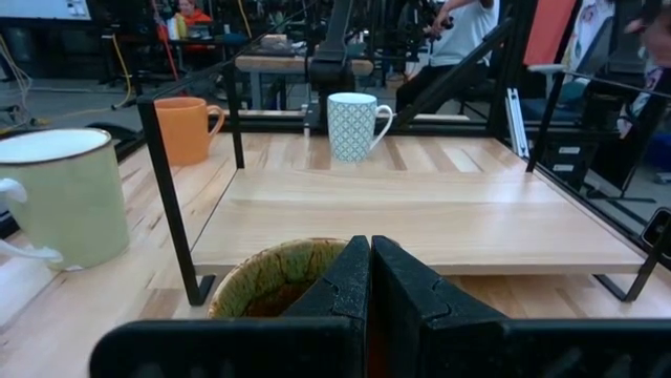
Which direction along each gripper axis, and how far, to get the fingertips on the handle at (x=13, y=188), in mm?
It's 275 mm left, 35 mm down and 160 mm forward.
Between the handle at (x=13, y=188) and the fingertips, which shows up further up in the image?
The handle at (x=13, y=188) is further up in the image.
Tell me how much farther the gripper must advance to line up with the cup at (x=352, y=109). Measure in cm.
Roughly 44.0 cm ahead of the tips.
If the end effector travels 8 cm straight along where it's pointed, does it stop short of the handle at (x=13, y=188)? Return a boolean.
true
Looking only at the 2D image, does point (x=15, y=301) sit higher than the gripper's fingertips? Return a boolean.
False.
